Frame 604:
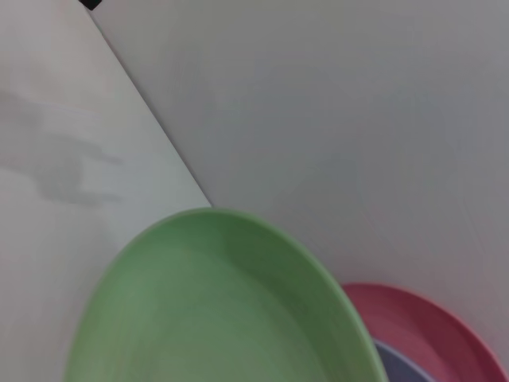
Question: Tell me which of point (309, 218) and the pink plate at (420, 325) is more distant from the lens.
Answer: point (309, 218)

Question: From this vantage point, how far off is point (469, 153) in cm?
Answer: 38.9cm

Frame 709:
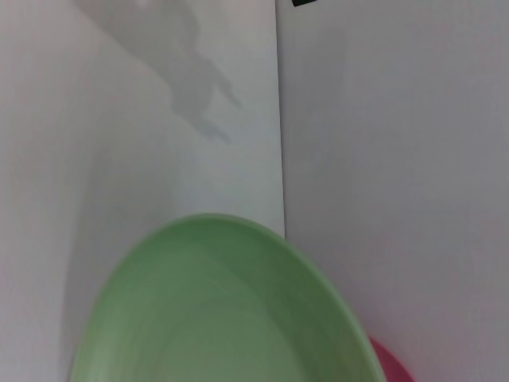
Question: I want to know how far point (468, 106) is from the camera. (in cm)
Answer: 45.1cm

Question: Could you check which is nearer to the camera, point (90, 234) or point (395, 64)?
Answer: point (90, 234)

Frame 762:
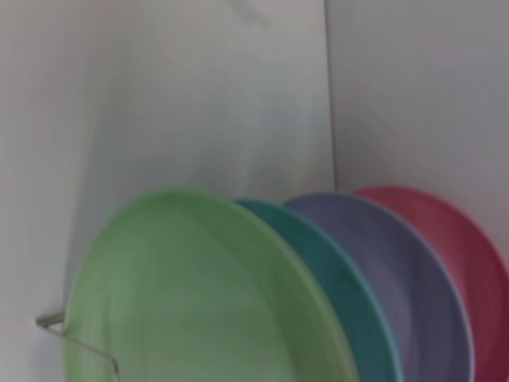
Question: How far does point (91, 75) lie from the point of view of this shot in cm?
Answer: 34.7cm

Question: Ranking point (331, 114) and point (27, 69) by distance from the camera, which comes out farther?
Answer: point (331, 114)

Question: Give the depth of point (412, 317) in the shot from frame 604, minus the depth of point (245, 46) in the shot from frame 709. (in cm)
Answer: -14.2cm

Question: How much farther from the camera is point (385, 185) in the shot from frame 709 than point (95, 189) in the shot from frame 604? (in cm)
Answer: 7.3cm

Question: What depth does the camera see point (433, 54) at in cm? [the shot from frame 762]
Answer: 45.6cm

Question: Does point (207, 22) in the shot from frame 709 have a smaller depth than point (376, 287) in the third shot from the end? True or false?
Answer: false

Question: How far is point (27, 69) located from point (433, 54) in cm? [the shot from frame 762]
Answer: 34.6cm

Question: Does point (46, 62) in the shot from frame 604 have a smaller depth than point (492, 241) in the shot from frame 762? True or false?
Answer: false

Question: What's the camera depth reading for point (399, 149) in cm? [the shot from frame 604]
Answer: 42.4cm

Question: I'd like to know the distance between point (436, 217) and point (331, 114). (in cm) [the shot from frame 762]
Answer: 18.5cm

